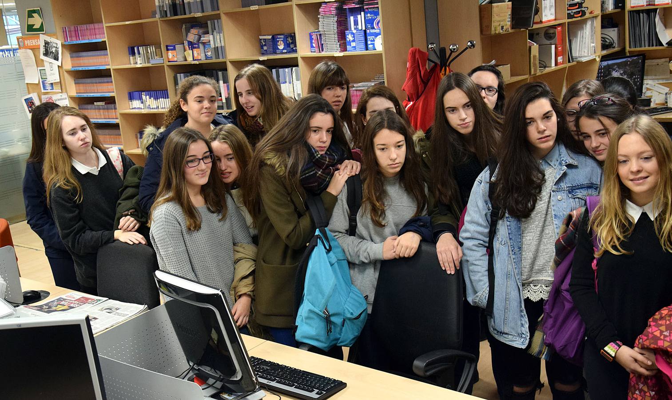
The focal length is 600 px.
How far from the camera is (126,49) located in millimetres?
6785

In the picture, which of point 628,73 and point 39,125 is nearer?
point 39,125

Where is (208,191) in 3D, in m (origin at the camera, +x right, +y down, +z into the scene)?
(-0.57, -0.04, 2.69)

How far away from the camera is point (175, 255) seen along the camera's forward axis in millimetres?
2518

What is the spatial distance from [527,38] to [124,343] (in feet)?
14.1

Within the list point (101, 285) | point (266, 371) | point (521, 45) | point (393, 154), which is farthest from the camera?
point (521, 45)

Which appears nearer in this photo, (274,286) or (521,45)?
(274,286)

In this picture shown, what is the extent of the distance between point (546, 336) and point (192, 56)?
482cm

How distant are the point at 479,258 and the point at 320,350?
717mm

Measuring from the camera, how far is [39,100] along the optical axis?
296 inches

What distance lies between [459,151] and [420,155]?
171 millimetres

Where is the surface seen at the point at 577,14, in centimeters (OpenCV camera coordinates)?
(232, -178, 573)

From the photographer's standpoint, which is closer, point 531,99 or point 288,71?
point 531,99

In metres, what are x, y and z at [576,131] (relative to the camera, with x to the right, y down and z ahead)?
(0.96, -0.27, 2.38)

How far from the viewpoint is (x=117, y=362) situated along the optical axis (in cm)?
170

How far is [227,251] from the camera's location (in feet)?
8.83

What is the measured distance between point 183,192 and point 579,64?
5.00 metres

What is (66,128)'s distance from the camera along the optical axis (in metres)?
3.06

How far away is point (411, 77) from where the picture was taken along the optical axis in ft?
13.4

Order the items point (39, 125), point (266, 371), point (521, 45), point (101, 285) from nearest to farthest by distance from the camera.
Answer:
point (266, 371)
point (101, 285)
point (39, 125)
point (521, 45)

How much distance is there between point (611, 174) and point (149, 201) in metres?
2.09

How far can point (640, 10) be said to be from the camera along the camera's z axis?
19.4 ft

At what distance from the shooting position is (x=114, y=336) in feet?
6.28
